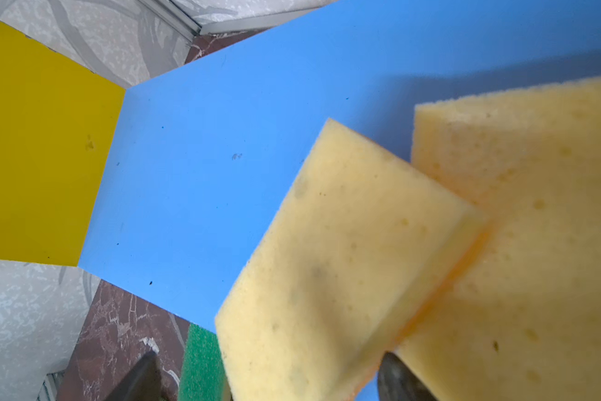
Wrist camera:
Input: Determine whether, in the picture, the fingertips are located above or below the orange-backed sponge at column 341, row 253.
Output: Below
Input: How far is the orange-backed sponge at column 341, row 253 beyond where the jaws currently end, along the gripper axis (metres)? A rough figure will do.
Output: ~0.03 metres
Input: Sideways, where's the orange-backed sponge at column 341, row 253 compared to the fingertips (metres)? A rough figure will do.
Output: Right 0.03 metres
